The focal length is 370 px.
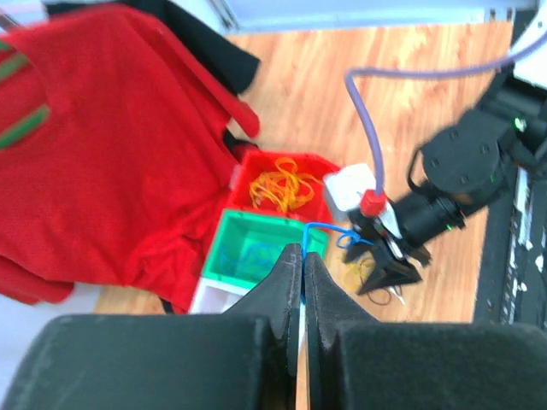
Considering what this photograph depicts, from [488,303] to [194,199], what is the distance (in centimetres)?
52.2

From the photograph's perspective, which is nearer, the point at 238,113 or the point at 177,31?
the point at 177,31

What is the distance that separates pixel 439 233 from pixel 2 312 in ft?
2.287

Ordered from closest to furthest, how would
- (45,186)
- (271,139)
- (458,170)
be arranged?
(458,170) < (45,186) < (271,139)

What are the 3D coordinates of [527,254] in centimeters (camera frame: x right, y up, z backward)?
(37.1, -7.3, -50.4)

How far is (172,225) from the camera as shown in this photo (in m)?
0.733

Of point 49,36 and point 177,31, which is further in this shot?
point 177,31

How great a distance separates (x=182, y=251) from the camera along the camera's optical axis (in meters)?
0.693

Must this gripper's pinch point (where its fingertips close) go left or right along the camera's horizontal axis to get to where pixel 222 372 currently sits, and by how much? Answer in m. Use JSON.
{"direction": "left", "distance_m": 0.016}

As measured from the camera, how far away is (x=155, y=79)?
0.521m

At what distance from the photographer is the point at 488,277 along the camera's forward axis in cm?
51.8

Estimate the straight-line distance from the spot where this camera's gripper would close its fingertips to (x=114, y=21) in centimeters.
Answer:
44.0

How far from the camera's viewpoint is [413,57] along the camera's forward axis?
0.712 m

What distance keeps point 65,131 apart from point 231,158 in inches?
10.18

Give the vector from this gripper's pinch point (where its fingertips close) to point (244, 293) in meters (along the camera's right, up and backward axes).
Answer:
(-0.056, -0.118, -0.430)

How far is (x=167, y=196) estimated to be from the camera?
689 millimetres

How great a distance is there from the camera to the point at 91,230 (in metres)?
0.650

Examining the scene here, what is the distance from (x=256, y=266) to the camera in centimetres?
67.3

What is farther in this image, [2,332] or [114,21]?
[2,332]

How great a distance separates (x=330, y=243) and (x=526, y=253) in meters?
0.299

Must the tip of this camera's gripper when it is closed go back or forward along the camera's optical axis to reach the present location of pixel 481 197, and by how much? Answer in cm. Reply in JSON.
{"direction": "forward", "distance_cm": 14.5}

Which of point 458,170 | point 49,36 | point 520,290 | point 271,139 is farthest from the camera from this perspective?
point 271,139

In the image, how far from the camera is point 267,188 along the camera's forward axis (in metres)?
0.707

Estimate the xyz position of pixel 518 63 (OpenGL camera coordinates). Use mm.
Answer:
(217, 126, -308)

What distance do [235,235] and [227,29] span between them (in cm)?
62.8

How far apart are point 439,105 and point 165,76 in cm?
46.9

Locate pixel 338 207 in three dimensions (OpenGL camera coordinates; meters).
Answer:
(0.056, -0.002, -0.316)
